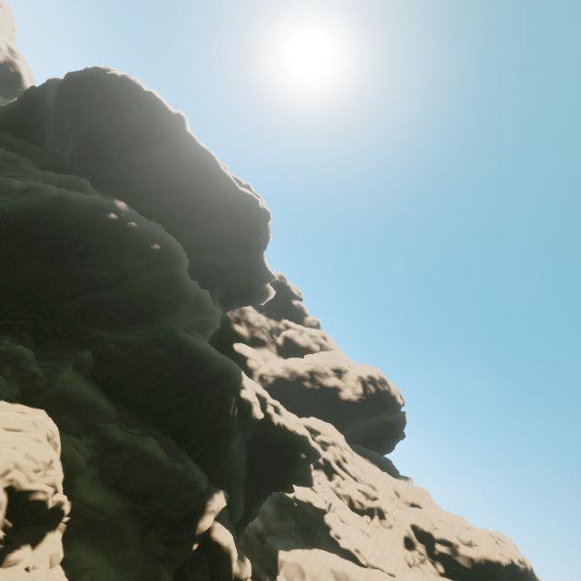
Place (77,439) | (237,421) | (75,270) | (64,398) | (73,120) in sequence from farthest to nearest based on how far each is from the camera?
(73,120), (237,421), (75,270), (64,398), (77,439)

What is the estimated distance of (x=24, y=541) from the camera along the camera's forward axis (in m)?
12.0

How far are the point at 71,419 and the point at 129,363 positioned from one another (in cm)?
849

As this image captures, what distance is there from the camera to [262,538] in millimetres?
47125

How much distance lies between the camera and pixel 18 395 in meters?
16.6

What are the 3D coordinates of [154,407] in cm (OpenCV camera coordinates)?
(-1273, 1094, 2725)

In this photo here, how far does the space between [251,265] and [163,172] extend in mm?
23257

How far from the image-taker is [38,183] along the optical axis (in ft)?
82.9

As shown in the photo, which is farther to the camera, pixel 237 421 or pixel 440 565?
pixel 440 565

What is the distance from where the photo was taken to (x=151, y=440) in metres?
23.4

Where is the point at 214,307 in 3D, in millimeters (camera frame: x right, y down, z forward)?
(-10152, 2249, 38906)

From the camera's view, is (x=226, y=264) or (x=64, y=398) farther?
(x=226, y=264)

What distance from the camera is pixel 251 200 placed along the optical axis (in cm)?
5169

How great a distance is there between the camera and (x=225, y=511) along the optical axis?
26.7 m

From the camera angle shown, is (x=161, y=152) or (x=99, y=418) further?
(x=161, y=152)

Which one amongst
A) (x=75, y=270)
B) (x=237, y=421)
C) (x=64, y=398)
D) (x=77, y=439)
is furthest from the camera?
(x=237, y=421)

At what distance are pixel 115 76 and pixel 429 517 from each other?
8605cm

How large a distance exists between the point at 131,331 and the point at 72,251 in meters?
8.61

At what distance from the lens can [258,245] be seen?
57719mm

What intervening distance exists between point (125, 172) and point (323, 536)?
6418 centimetres

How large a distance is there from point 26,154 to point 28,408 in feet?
137

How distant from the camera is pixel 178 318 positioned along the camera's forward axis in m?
31.4

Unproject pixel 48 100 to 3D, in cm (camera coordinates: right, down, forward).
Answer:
(-3675, -2889, 4412)
